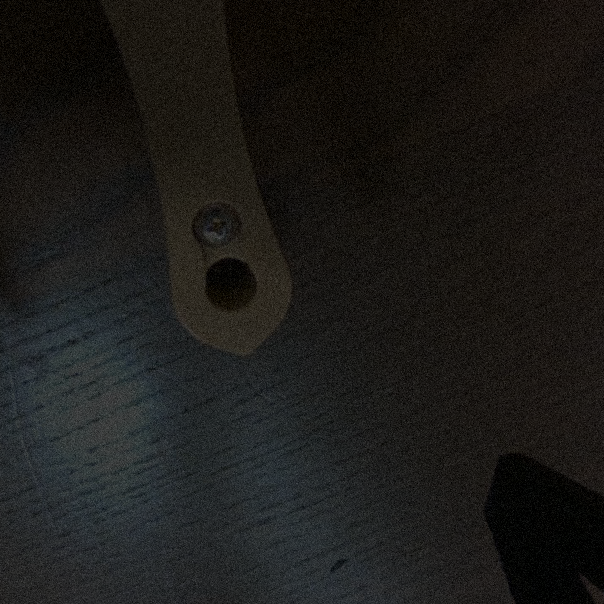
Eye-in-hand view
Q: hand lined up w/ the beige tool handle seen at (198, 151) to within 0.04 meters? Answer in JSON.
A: {"result": false}
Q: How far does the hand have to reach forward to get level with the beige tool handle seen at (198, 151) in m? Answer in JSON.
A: {"result_m": 0.031}
